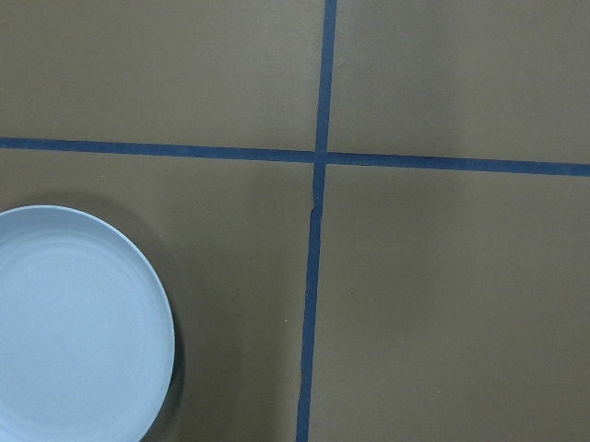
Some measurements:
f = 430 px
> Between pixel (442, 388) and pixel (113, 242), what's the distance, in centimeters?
About 30.3 cm apart.
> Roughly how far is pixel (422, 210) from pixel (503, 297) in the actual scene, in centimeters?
The distance is about 9.8 cm.
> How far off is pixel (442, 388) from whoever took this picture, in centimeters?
About 35.5 cm from the camera.
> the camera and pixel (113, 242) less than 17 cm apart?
No.
